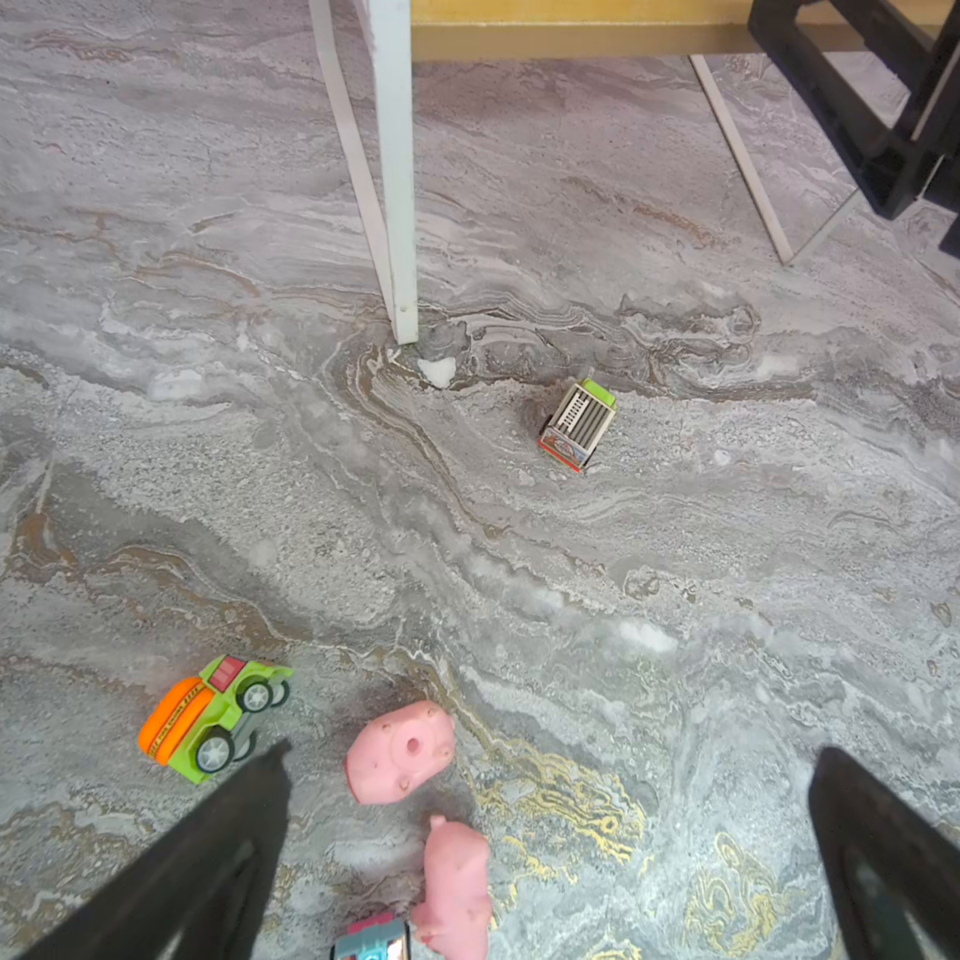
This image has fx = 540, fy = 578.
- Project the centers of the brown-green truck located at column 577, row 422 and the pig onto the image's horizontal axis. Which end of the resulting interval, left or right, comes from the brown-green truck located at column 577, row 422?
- right
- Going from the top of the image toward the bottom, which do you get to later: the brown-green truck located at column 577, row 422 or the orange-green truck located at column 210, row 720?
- the orange-green truck
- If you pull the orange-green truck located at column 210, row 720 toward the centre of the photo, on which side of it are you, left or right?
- right
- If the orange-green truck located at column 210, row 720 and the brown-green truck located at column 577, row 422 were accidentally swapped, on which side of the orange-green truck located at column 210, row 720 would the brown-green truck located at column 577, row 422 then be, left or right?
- left
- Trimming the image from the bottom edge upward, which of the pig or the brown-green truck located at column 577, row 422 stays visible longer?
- the brown-green truck
